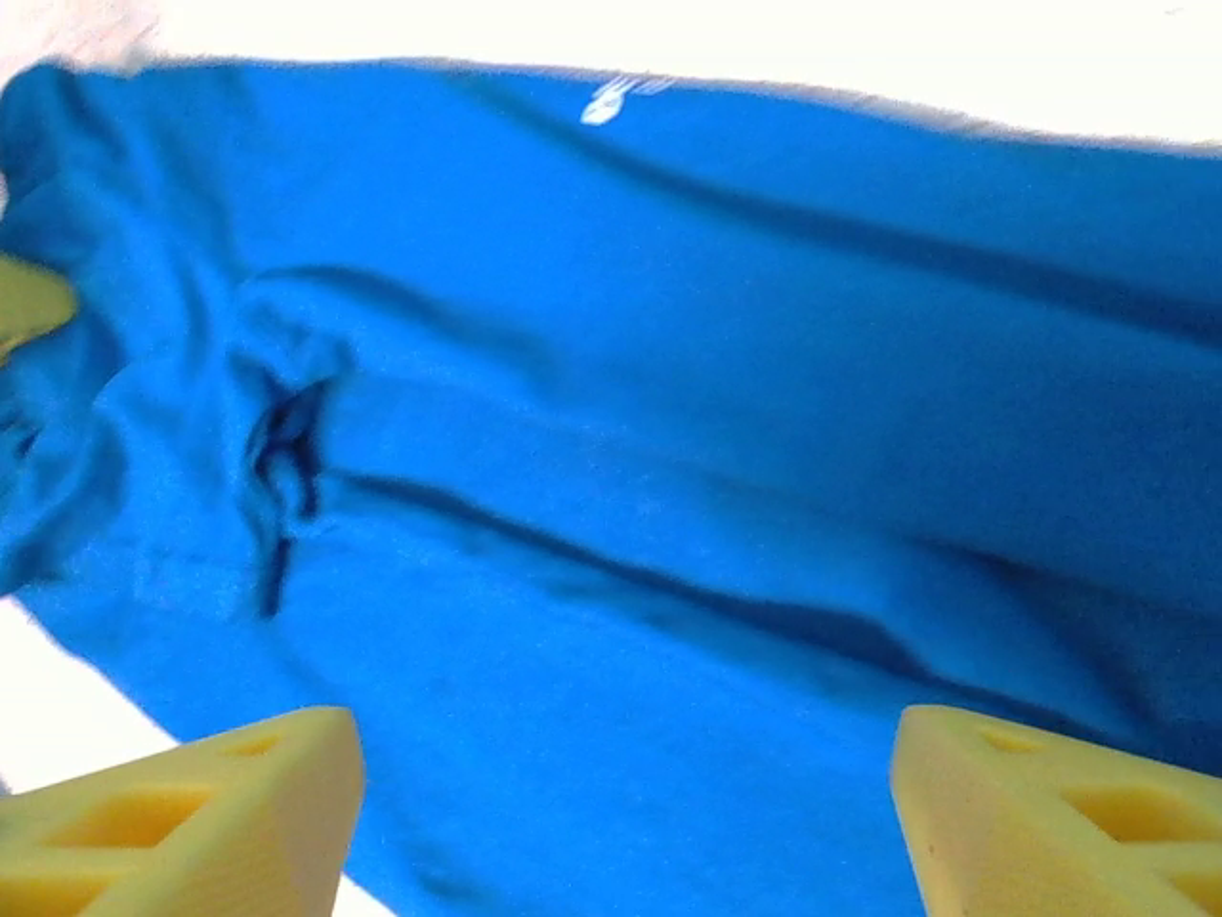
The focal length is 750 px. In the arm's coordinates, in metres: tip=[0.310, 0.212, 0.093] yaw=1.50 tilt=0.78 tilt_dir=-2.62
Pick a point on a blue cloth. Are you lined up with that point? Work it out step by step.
Blue cloth: pixel (625, 457)
Spot straight below the gripper: (795, 679)
Gap right in the image ≈ -0.040 m
Gap up in the image ≈ 0.051 m
Image right, in the arm's axes = (cos(yaw), sin(yaw)) = (cos(1.50), sin(1.50)) = (0.071, 0.997)
Image up, in the arm's axes = (-sin(yaw), cos(yaw)) = (-0.997, 0.071)
Move = gap right × image right + gap up × image up = -0.040 × (0.071, 0.997) + 0.051 × (-0.997, 0.071) = (-0.054, -0.036) m
Target = tip + move = (0.310, 0.212) + (-0.054, -0.036) = (0.256, 0.176) m
Distance to move = √((-0.054)² + (-0.036)²) = 0.065 m
Lined up (within 0.02 m)? 0.065 ≥ 0.02, so no
